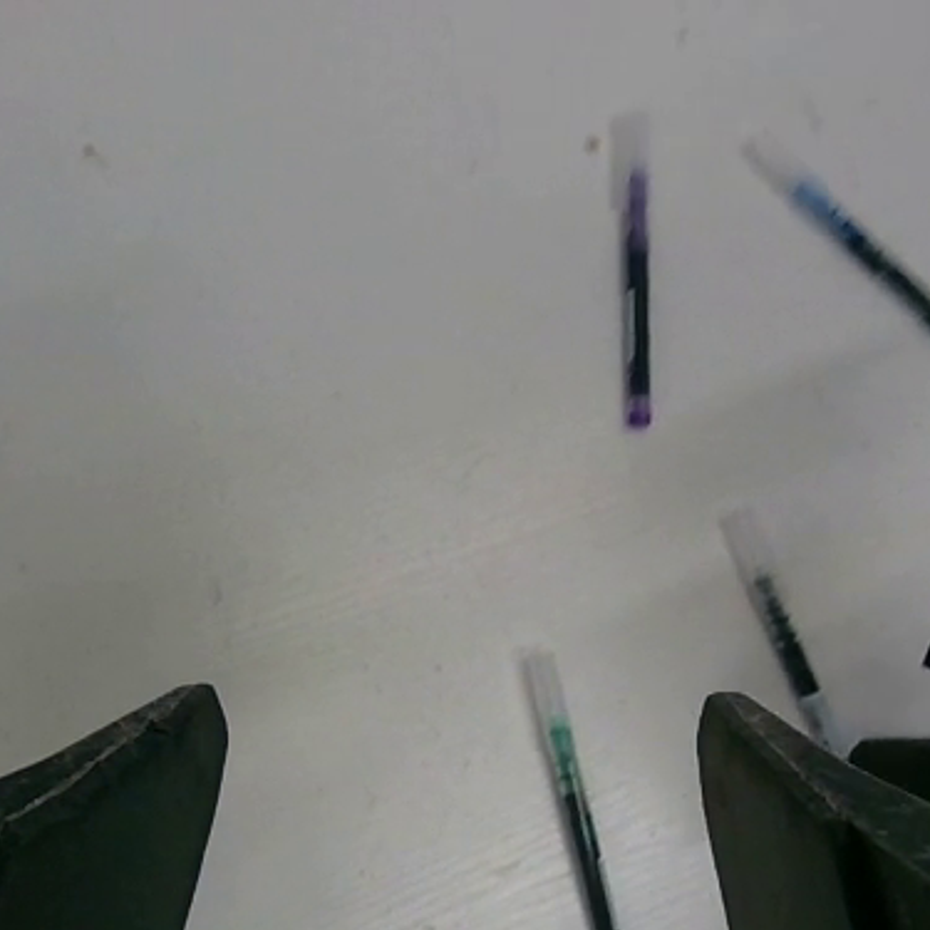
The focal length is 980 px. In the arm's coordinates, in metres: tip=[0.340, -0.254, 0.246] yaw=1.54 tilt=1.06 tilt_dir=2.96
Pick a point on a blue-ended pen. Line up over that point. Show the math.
Blue-ended pen: at (777, 169)
Where the gripper would land: (331, 737)
Error right in the image ≈ 0.193 m
Error up in the image ≈ 0.258 m
Image right, in the arm's axes = (cos(yaw), sin(yaw)) = (cos(1.54), sin(1.54)) = (0.031, 1.000)
Image up, in the arm's axes = (-sin(yaw), cos(yaw)) = (-1.000, 0.031)
Move = error right * image right + error up * image up = 0.193 * (0.031, 1.000) + 0.258 * (-1.000, 0.031) = (-0.252, 0.201) m
Target = tip + move = (0.340, -0.254) + (-0.252, 0.201) = (0.088, -0.053) m
Length of the move = sqrt((-0.252)^2 + 0.201^2) = 0.322 m
Lined up already (within 0.02 m)? 0.322 >= 0.02, so no
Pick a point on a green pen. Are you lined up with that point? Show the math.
Green pen: at (541, 665)
Where the gripper would land: (331, 737)
Error right in the image ≈ 0.082 m
Error up in the image ≈ 0.030 m
Image right, in the arm's axes = (cos(yaw), sin(yaw)) = (cos(1.54), sin(1.54)) = (0.031, 1.000)
Image up, in the arm's axes = (-sin(yaw), cos(yaw)) = (-1.000, 0.031)
Move = error right * image right + error up * image up = 0.082 * (0.031, 1.000) + 0.030 * (-1.000, 0.031) = (-0.027, 0.083) m
Target = tip + move = (0.340, -0.254) + (-0.027, 0.083) = (0.313, -0.171) m
Length of the move = sqrt((-0.027)^2 + 0.083^2) = 0.087 m
Lined up (within 0.02 m)? 0.087 >= 0.02, so no
